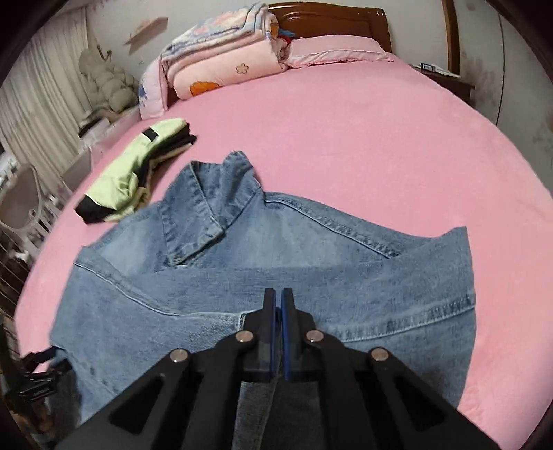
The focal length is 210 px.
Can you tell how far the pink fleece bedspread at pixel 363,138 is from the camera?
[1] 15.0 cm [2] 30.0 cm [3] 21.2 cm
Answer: [2]
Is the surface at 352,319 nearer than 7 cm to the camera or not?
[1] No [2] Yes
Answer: [1]
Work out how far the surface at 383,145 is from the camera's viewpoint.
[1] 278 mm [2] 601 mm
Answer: [1]
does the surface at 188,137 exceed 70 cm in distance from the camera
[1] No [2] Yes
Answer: [1]
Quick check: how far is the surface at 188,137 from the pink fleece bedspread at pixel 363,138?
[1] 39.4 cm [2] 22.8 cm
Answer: [1]
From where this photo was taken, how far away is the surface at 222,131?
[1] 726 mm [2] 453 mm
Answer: [2]
